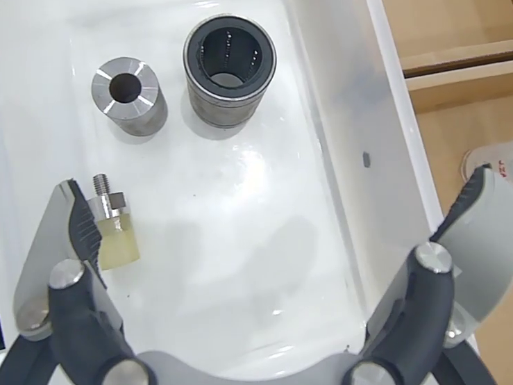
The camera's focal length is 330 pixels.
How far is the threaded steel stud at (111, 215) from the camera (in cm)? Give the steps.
Actual span ≈ 5.9 cm
Endpoints: (105, 175), (120, 266)
Span in the image = sqrt((120 - 105)^2 + (266 - 175)^2) = 92 px
Distance from the camera = focal length * actual span / span in the image = 330 * 5.9 / 92 = 21.2 cm
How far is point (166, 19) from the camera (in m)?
0.248
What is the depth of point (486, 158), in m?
0.244
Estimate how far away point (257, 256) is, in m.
0.238
